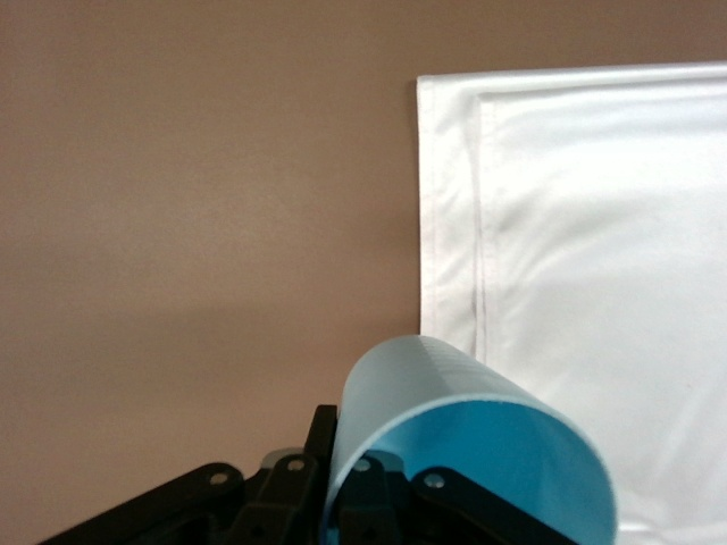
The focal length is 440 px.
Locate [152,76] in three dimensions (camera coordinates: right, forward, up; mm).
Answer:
(-159, 324, 149)

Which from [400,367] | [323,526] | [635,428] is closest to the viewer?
[323,526]

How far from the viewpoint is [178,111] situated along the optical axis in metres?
0.327

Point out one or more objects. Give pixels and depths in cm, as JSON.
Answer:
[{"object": "cup", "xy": [477, 455], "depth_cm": 17.9}]

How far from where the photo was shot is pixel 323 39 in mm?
320

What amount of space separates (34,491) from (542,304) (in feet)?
1.447

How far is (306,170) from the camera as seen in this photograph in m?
0.332

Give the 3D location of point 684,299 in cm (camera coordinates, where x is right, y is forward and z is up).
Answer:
(24.8, 34.2, -1.7)

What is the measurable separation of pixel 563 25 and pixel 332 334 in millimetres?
287

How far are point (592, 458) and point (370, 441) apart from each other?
65 millimetres

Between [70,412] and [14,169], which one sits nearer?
[14,169]

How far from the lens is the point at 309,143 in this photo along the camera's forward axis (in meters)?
0.329

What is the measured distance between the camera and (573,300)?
0.341 meters

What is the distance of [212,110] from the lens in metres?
0.327

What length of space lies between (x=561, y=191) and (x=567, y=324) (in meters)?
0.103

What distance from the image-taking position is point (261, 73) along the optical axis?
0.323 metres

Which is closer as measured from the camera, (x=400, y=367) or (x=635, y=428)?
(x=400, y=367)

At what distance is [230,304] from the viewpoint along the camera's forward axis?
0.344 m
